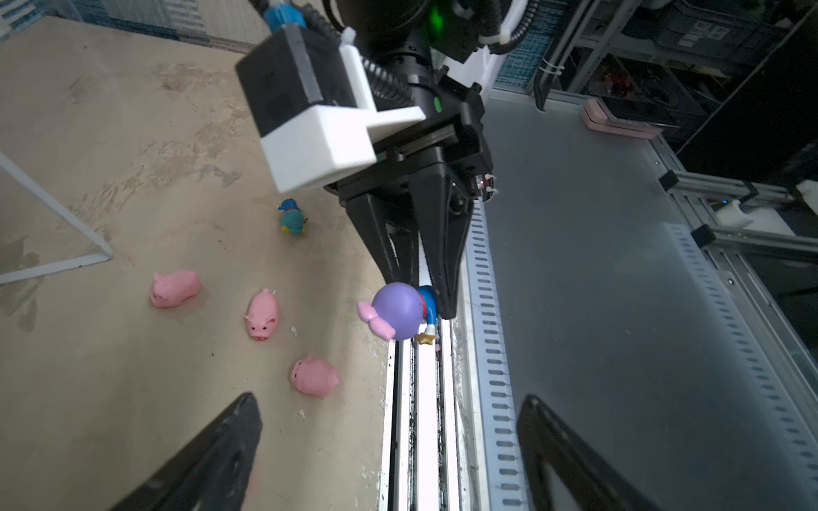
Taken left-right from the claw, the pink pig is located 7.3 centimetres to the left.
The pink pig lies ahead of the gripper tips, along the gripper axis, by 13.8 centimetres.
